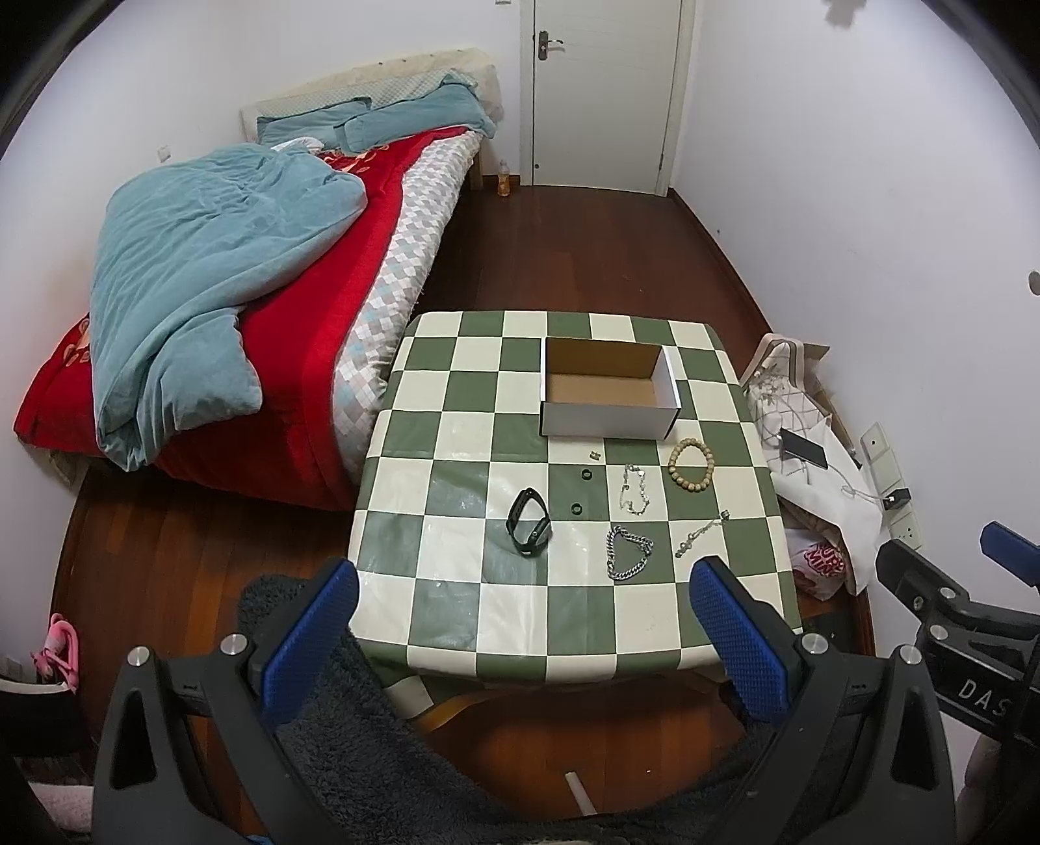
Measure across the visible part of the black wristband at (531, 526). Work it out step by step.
True size ≈ 6.6 cm
Endpoints: (516, 499), (542, 547)
Size in the image = √((542 − 516)² + (547 − 499)²) = 55 px
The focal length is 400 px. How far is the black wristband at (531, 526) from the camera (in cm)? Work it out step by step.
Distance from the camera = focal length × true size / size in the image = 400 × 6.6 / 55 = 48.0 cm
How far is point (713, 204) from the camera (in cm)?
158.4
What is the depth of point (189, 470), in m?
0.685
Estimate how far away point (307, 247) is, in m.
0.692
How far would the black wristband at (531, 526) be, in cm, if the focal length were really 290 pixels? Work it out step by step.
Distance from the camera = focal length × true size / size in the image = 290 × 6.6 / 55 = 34.8 cm
